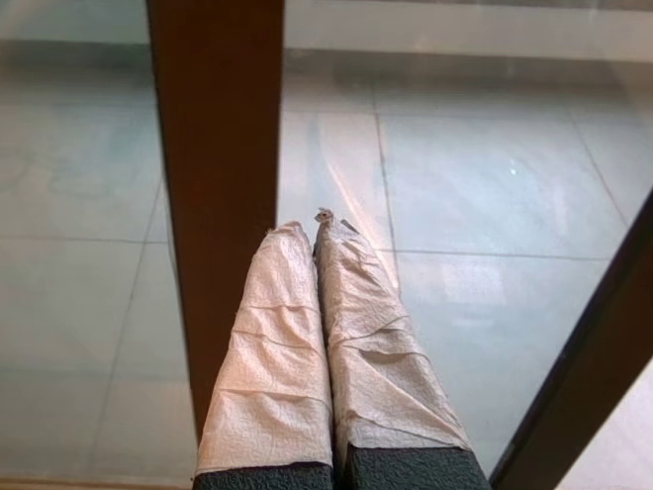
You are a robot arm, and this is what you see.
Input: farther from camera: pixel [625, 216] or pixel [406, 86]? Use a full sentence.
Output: Between pixel [625, 216] and pixel [406, 86], the one lying at greater depth is pixel [625, 216].
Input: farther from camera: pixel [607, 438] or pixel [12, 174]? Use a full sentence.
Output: Between pixel [607, 438] and pixel [12, 174], the one lying at greater depth is pixel [607, 438].
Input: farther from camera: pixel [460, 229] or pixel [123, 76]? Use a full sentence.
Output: Between pixel [460, 229] and pixel [123, 76], the one lying at greater depth is pixel [460, 229].
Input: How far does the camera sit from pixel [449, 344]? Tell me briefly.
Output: The depth at pixel [449, 344] is 75.8 cm.
